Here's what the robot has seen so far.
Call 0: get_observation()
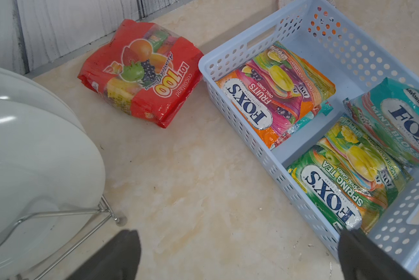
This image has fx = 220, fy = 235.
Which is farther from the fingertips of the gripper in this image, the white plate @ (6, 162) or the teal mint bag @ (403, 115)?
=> The teal mint bag.
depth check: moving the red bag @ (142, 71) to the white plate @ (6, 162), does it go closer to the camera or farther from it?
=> Closer.
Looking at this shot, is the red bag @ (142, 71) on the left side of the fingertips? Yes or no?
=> Yes.
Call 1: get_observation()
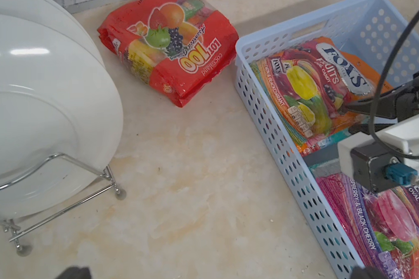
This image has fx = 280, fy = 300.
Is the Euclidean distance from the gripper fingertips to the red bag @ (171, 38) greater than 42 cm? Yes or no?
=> No.
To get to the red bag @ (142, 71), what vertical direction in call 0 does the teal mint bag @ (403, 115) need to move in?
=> Up.
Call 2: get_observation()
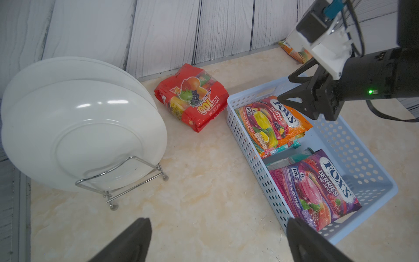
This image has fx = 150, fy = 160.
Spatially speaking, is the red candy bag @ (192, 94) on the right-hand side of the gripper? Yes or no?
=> No.
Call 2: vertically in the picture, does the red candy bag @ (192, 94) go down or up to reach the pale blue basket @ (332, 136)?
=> Down.
